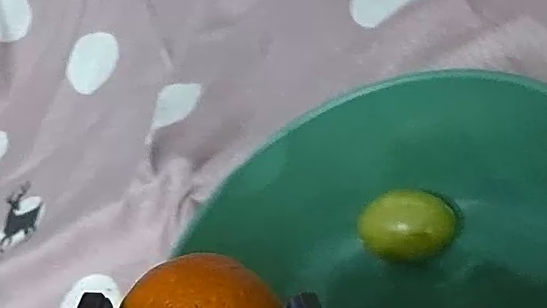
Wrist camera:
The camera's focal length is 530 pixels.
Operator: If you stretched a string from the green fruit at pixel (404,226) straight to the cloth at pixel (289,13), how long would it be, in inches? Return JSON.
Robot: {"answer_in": 10}
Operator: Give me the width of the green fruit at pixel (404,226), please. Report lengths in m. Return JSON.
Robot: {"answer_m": 0.03}
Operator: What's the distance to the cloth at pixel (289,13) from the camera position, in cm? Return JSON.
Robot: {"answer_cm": 43}
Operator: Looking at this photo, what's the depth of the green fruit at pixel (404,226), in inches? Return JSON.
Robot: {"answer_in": 9}
